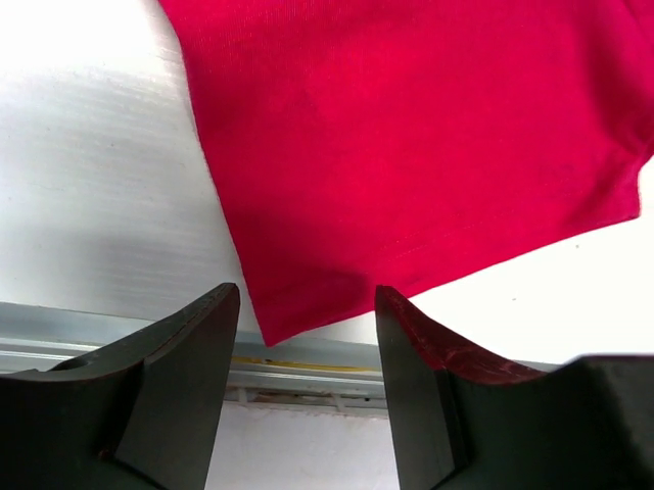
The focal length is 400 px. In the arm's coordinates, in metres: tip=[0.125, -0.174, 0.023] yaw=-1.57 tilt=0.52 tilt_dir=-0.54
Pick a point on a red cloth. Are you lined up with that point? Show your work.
Red cloth: at (407, 145)
Going straight down, the gripper lands at: (297, 278)
Gap right in the picture: about 0.042 m
Gap up in the picture: about 0.050 m
Picture right, in the arm's axes = (cos(yaw), sin(yaw)) = (cos(-1.57), sin(-1.57)) = (0.001, -1.000)
Picture up, in the arm's axes = (-sin(yaw), cos(yaw)) = (1.000, 0.001)
Move = gap right * picture right + gap up * picture up = 0.042 * (0.001, -1.000) + 0.050 * (1.000, 0.001) = (0.050, -0.042) m
Target = tip + move = (0.125, -0.174) + (0.050, -0.042) = (0.175, -0.216) m
Length of the move = sqrt(0.050^2 + (-0.042)^2) = 0.065 m
Lined up (within 0.02 m)? 0.065 >= 0.02, so no
